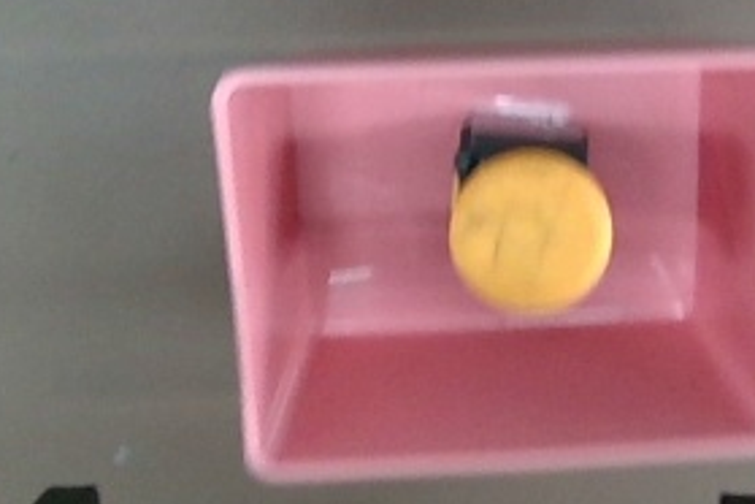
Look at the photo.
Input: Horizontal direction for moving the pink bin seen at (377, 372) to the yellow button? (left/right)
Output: Right
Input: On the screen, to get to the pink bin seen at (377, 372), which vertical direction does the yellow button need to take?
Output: Down
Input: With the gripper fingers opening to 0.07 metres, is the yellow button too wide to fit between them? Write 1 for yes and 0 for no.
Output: 0
